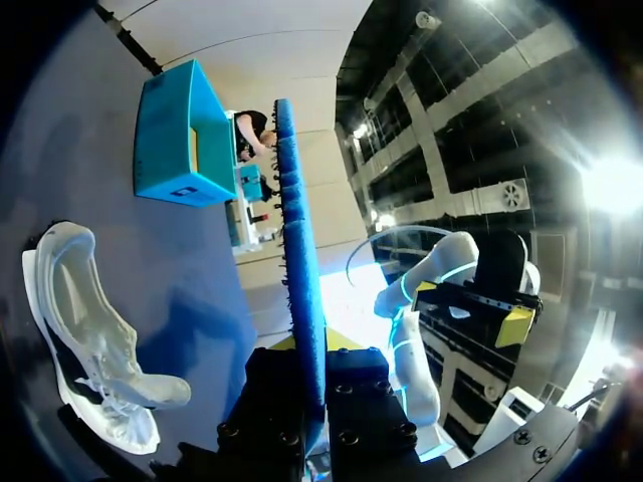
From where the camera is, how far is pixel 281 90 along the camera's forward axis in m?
1.898

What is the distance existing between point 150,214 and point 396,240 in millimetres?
5654

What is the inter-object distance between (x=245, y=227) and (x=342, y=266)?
3.649 ft

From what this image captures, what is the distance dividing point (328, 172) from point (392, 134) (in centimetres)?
309.7

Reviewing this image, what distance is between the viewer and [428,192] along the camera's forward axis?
4044mm

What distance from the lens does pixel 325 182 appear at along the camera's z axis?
2.518 metres

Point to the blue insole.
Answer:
(299, 231)

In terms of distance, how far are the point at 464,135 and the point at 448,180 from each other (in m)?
1.000

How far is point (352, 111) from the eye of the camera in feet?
17.911

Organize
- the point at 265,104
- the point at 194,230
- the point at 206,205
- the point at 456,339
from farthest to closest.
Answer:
the point at 456,339 → the point at 265,104 → the point at 206,205 → the point at 194,230

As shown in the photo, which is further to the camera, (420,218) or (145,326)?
(420,218)

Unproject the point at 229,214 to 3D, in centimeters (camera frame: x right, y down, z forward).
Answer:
(-85.4, -30.3, 188.6)

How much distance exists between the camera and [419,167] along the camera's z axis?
4.099 metres

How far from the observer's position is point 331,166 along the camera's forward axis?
256.4cm

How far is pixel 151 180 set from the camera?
0.950 ft

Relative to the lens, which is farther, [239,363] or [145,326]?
[239,363]

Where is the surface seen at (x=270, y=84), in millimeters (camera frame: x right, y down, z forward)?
(-527, -1756, 1778)

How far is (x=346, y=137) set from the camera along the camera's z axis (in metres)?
6.059

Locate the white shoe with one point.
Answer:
(85,332)
